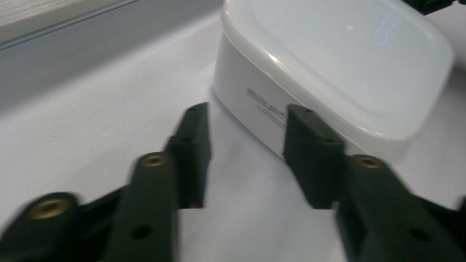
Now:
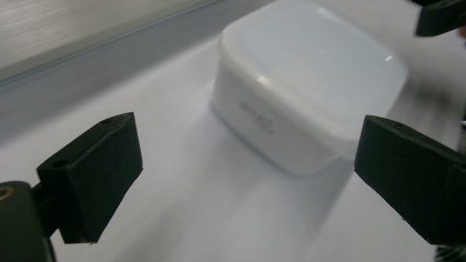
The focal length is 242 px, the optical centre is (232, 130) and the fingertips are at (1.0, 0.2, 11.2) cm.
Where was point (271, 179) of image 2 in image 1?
[282, 178]
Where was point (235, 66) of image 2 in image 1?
[242, 42]
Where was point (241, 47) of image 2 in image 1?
[248, 17]
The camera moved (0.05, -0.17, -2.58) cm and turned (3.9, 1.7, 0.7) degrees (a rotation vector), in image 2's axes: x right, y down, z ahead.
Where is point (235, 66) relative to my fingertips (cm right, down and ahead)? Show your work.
Same point in image 1: (242, 42)
Lens distortion: small
With the camera's turn undone = (242, 42) rotated by (-3.9, -1.7, -0.7) degrees = (234, 60)
Disparity in y = 60 - 66 = -6 px, too small to triangulate
Estimated depth ≈ 15.3 cm
Right of the camera = (x - centre x) · depth / focal length = (235 - 232) · 15.3 / 242 = 0.2 cm
Down from the camera = (y - centre y) · depth / focal length = (66 - 130) · 15.3 / 242 = -4.0 cm
From the fingertips = (right, down, depth) - fingertips = (0.2, -4.0, 15.3) - (1.0, 0.2, 11.2) = (-0.8, -4.2, 4.1) cm
Between the fingers? no
